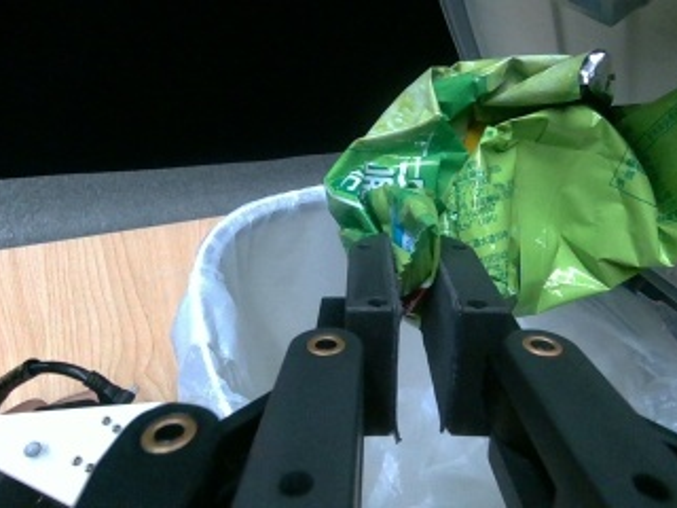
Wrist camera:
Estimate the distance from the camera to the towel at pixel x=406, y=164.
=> not in view
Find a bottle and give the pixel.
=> can't see any bottle
Which one is less deep in the scene, the crumpled green wrapper at pixel x=549, y=180 or point x=242, y=382?
=> the crumpled green wrapper at pixel x=549, y=180
